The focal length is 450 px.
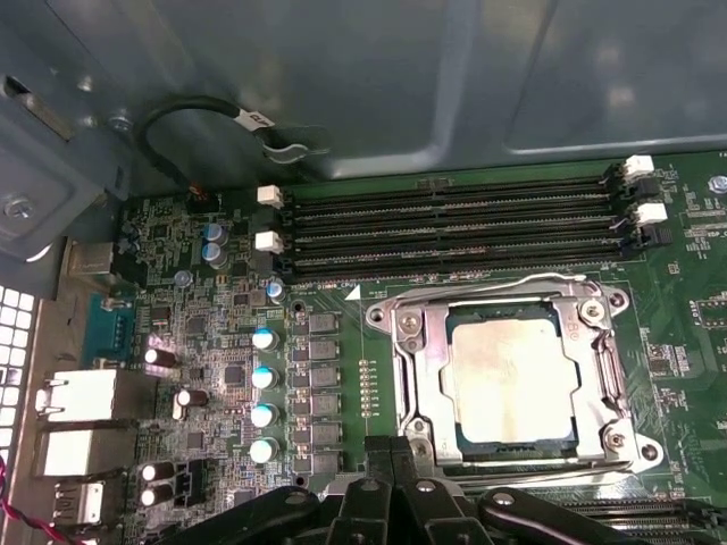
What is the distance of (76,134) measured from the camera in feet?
0.455

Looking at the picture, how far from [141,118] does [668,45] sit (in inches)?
6.70

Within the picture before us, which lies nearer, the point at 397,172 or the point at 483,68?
the point at 483,68

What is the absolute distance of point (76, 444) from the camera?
5.81 inches

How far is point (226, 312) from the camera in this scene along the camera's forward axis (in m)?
0.186

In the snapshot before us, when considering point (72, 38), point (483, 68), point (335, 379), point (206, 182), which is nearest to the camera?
point (72, 38)

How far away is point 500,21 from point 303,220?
0.339 feet

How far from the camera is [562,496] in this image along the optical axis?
156 millimetres

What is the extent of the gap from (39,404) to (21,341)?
0.022m

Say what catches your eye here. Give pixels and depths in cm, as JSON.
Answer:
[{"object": "cpu", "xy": [504, 380], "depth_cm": 16.3}, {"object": "green motherboard", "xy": [331, 374], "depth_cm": 16.9}]

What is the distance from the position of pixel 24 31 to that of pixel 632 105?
0.632ft

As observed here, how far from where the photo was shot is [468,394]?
0.535 feet

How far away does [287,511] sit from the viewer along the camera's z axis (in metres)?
0.099

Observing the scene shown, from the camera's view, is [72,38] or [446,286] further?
[446,286]

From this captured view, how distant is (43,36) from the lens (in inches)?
4.70

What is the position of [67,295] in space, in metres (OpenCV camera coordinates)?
(-0.110, 0.007, 0.167)

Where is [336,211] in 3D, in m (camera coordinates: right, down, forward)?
(-0.010, -0.028, 0.193)

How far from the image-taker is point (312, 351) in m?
0.173
